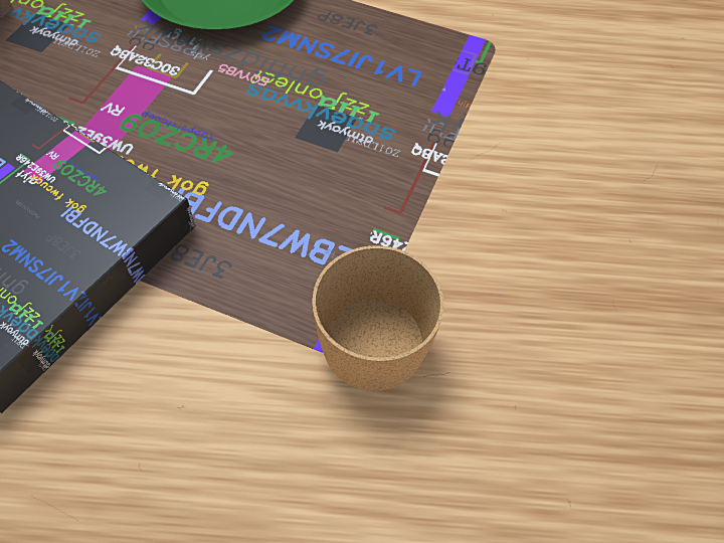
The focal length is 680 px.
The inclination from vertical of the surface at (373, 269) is 5 degrees.
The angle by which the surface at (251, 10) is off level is 0 degrees.
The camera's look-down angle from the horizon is 58 degrees.
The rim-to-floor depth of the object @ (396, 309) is 2 inches.
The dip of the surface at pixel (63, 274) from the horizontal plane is 0 degrees.
